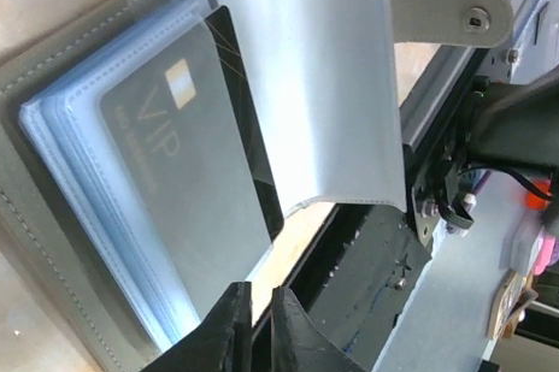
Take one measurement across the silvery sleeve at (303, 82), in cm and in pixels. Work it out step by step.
Physical size ≈ 4.7 cm
Opposite edges: (250, 87), (395, 74)
Size in pixels = √((395 − 250)² + (87 − 74)²) = 146 px
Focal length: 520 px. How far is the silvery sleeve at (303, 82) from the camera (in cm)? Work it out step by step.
Distance from the camera = focal length × physical size / size in pixels = 520 × 4.7 / 146 = 16.7 cm
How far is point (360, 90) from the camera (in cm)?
17.4
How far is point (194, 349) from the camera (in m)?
0.096
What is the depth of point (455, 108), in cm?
35.6
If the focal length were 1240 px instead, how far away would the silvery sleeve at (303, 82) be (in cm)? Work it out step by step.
Distance from the camera = focal length × physical size / size in pixels = 1240 × 4.7 / 146 = 39.9 cm
